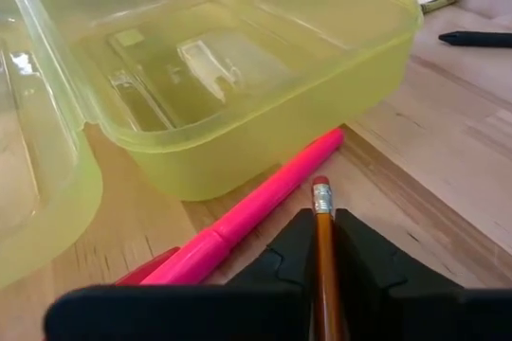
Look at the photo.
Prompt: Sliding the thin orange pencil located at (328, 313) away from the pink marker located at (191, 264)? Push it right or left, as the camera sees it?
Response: right

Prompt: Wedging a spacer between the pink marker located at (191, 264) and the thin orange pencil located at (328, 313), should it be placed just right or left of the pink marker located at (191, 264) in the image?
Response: right

